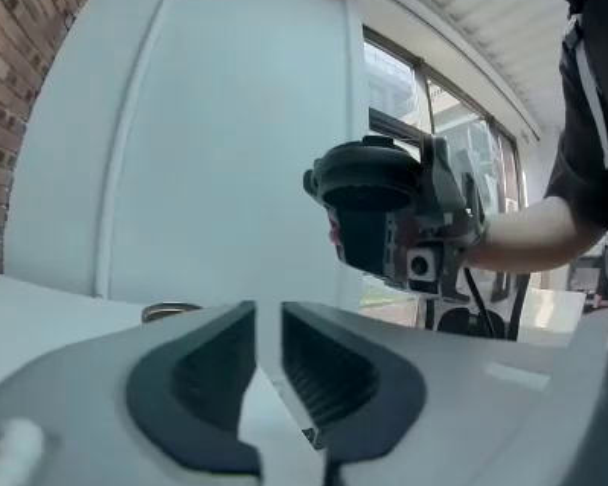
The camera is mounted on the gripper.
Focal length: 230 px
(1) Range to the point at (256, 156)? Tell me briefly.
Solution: The depth of the point at (256, 156) is 772 mm.
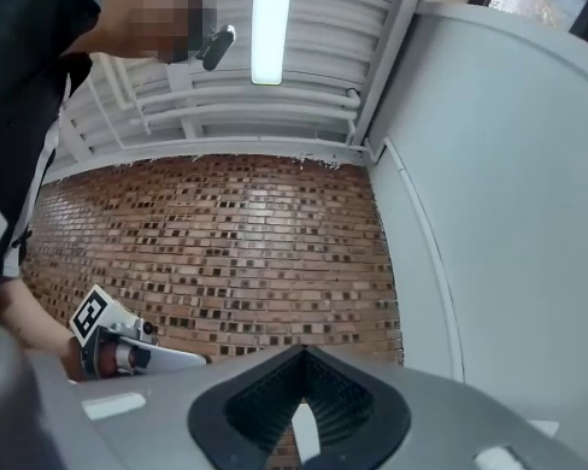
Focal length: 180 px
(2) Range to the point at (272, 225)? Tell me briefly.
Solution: The depth of the point at (272, 225) is 1179 mm.
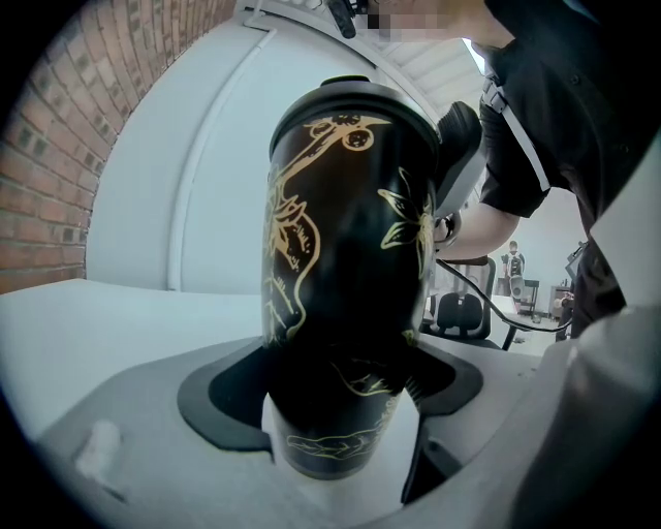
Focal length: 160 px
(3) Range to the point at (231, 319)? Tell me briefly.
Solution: The depth of the point at (231, 319) is 285 mm.
